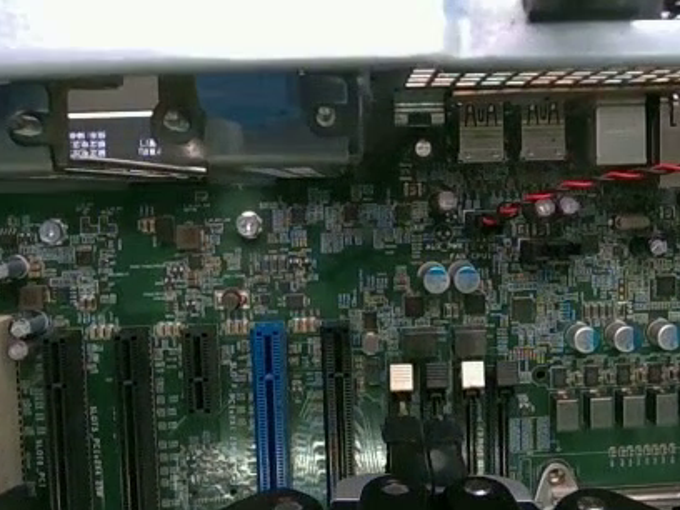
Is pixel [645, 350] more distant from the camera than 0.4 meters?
No.

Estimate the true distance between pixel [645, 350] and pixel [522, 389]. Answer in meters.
0.041 meters.

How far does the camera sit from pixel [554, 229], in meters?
0.198 meters.

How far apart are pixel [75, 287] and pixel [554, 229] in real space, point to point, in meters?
0.146 meters.

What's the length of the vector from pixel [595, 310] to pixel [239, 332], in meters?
0.110 meters.

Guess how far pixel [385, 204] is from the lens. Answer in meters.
0.200 meters.

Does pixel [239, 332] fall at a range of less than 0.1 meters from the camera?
No.

